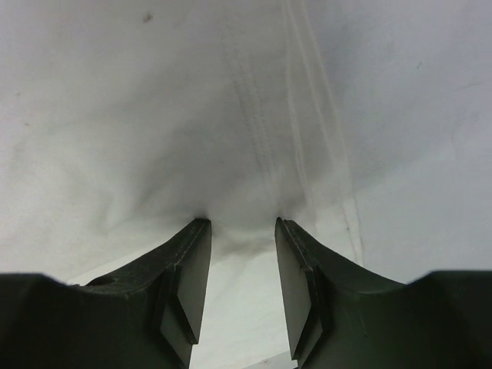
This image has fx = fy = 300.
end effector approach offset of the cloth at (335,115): 2cm
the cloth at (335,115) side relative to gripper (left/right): Right
